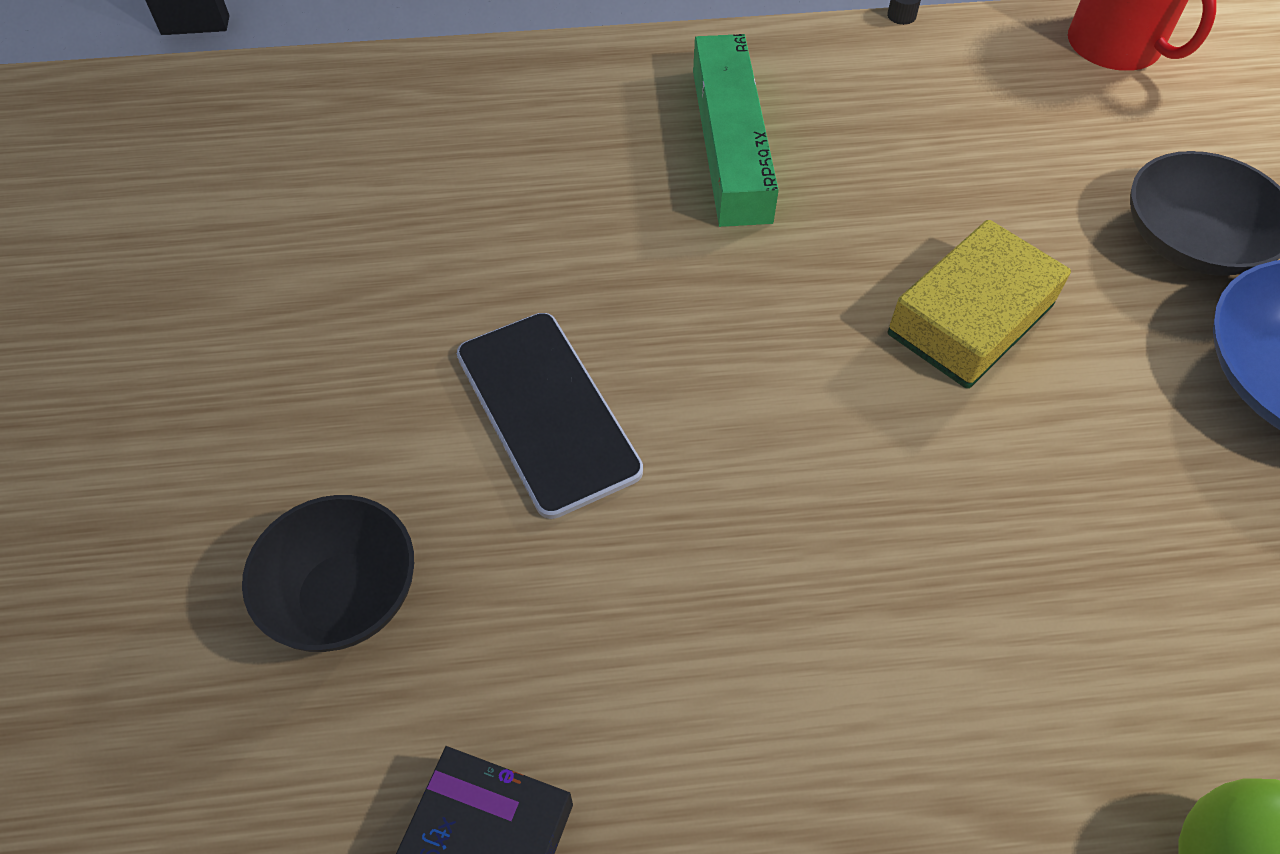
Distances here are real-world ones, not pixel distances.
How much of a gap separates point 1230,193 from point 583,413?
0.536 m

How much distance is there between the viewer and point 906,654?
60.2 cm

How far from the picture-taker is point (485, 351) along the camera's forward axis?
2.342ft

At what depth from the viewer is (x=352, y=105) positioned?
34.18 inches

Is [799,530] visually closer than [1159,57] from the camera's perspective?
Yes

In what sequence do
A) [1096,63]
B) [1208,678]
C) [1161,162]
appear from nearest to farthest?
[1208,678] → [1161,162] → [1096,63]

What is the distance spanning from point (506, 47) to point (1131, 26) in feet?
1.763

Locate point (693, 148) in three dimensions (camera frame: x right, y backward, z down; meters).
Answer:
(0.044, -0.839, -0.230)

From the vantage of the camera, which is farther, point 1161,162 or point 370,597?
point 1161,162

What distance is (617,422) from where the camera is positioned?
2.240ft

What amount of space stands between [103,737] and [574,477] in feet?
1.012

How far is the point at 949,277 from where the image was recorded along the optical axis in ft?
2.333

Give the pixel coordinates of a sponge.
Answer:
[977,302]

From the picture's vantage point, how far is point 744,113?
2.650ft

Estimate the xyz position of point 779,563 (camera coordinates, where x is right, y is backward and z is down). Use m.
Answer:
(0.087, -0.634, 0.085)

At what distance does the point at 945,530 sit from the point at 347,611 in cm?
37.4

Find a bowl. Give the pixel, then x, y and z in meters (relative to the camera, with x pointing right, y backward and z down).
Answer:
(1207,212), at (0.443, -0.794, -0.167)

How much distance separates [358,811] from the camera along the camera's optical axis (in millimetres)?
553

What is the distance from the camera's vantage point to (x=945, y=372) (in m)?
0.711
